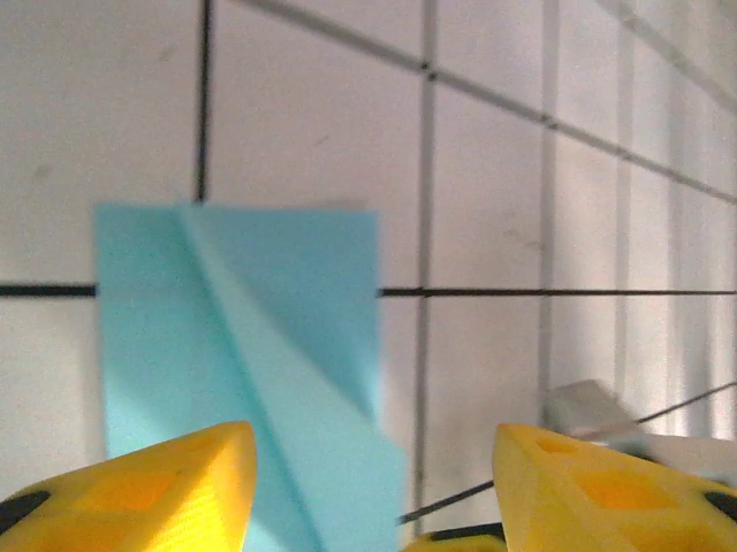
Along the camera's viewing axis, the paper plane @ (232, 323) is 151 mm out.
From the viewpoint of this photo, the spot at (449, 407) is 217 mm away.
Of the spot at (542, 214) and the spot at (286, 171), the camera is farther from the spot at (542, 214).
